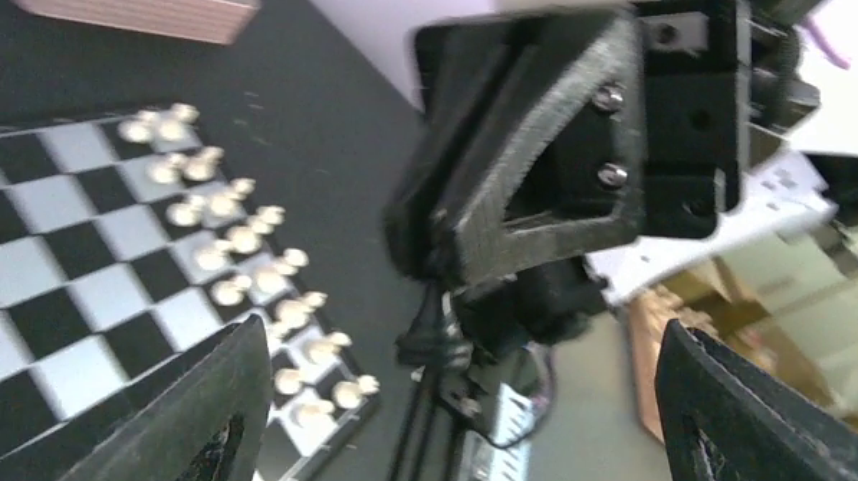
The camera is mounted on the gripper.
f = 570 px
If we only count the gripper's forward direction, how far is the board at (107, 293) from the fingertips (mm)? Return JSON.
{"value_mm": 172}
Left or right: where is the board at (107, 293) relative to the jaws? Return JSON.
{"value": "left"}
